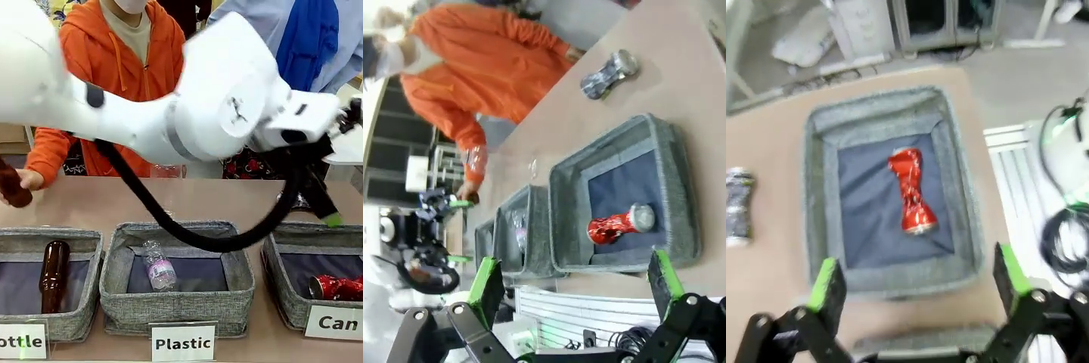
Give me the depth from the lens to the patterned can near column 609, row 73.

The patterned can near column 609, row 73 sits about 51.1 centimetres away.

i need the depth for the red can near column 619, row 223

Around 43.3 centimetres.

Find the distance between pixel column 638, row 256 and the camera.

Around 43.6 centimetres.

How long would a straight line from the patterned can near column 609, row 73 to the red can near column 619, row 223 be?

It's about 29.6 centimetres.

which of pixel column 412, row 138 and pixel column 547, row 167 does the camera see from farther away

I think pixel column 412, row 138.

